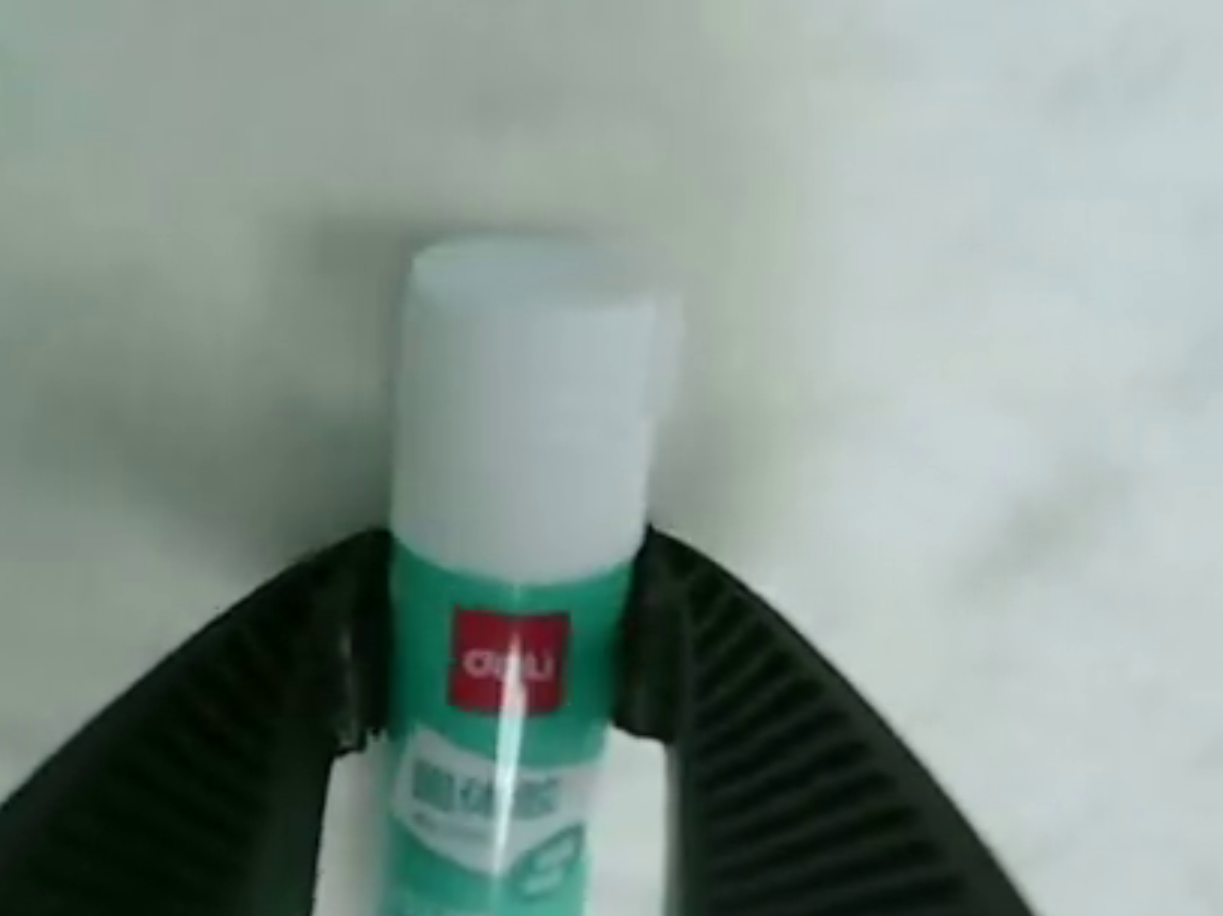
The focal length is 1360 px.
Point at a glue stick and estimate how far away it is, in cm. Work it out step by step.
Position in the image: (515, 403)
Endpoints: (391, 681), (612, 698)
Apparent size = sqrt((612 - 391)^2 + (698 - 681)^2) = 222 px
True size: about 2.1 cm
Distance = focal length * true size / apparent size = 1360 * 2.1 / 222 = 12.9 cm
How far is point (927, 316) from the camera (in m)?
0.12
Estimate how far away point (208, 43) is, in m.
0.12
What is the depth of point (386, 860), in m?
0.14
